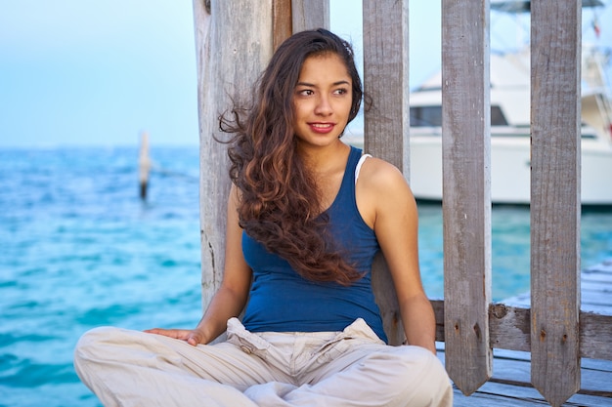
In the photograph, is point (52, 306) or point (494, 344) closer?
point (494, 344)

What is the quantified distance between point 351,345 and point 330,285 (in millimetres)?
223

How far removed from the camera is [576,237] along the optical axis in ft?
6.91

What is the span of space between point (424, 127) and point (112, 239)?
8016mm

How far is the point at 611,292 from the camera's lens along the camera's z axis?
4164mm

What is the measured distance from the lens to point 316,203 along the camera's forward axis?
91.4 inches

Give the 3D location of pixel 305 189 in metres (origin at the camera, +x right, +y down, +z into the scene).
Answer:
(0.00, -0.04, 2.33)

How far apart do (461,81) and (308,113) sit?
0.50 meters

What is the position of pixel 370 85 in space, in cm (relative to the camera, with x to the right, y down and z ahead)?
(21, -39, 238)

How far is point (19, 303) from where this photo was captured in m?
8.38

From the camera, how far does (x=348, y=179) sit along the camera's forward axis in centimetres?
235

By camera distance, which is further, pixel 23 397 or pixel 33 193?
pixel 33 193

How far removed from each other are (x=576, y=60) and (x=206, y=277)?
149cm

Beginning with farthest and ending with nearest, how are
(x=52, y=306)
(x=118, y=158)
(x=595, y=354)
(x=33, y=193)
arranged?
(x=118, y=158) > (x=33, y=193) > (x=52, y=306) > (x=595, y=354)

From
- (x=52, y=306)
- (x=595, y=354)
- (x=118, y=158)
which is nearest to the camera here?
(x=595, y=354)

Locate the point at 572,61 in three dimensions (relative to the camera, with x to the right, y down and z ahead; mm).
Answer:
(756, -405, 2037)

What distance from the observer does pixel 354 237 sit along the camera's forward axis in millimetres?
2293

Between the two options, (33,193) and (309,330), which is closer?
(309,330)

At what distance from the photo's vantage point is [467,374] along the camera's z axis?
7.70 feet

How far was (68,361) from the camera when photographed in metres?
6.29

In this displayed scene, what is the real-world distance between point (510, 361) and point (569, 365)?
0.81m

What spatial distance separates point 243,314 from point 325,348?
1.84ft

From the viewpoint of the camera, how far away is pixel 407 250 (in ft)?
7.50
